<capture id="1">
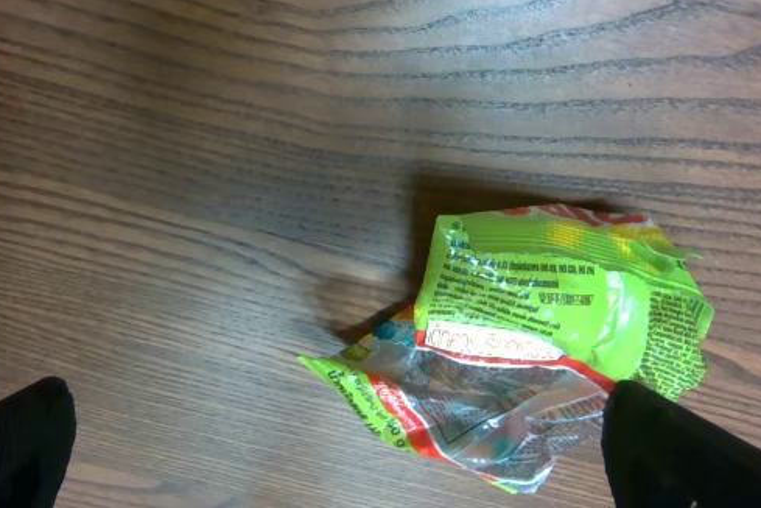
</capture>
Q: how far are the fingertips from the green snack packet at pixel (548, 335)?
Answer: The green snack packet at pixel (548, 335) is 103 mm away.
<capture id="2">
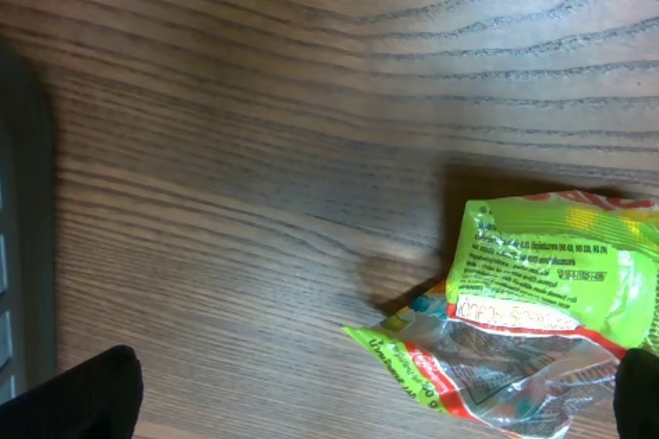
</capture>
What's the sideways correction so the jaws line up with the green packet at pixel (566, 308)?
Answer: 73 mm right or so.
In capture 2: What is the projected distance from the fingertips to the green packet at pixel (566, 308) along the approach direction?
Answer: Around 65 mm forward.
